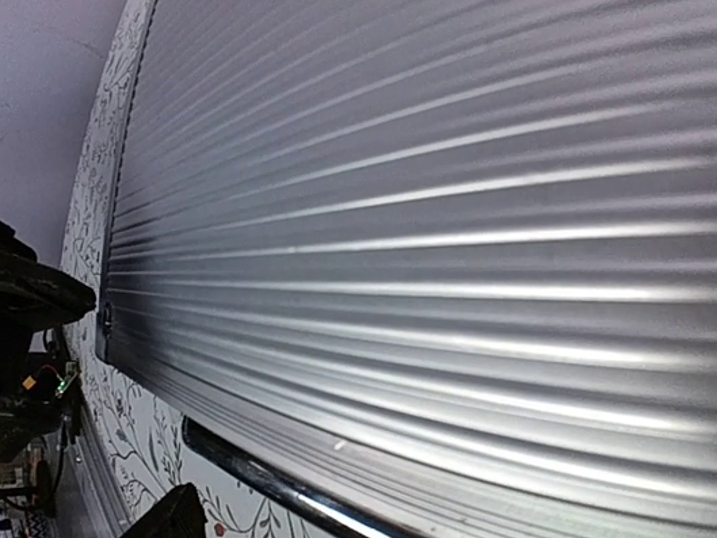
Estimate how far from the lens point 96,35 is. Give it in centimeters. Around 55.9 centimeters.
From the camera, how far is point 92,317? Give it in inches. Its depth is about 15.3 inches.
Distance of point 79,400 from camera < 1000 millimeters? Yes
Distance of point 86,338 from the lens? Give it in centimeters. Its depth is about 41.3 centimeters.
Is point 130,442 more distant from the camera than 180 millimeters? Yes
